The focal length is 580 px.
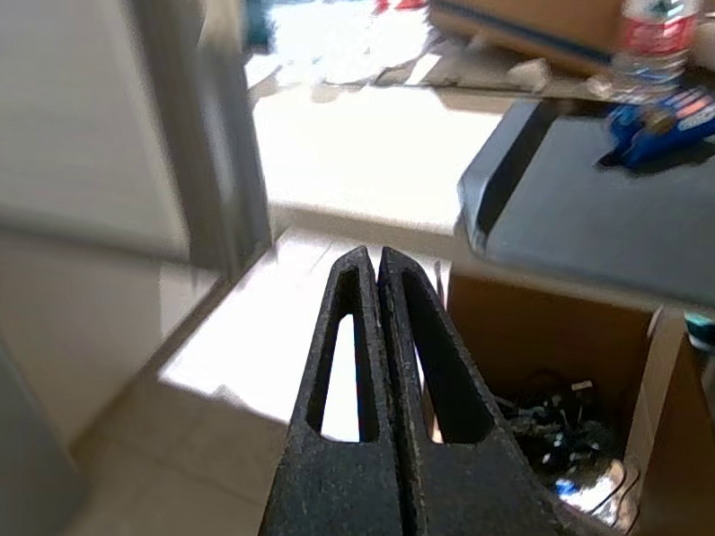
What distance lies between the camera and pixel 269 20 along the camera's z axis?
0.781m

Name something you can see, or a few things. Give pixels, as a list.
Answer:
- cardboard box (657, 426)
- tabletop (378, 147)

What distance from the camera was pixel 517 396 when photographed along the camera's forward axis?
4.249 feet

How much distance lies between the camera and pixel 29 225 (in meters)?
0.537

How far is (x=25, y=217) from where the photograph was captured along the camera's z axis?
1.743ft

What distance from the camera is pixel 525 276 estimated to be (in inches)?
18.11

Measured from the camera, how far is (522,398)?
1.280m
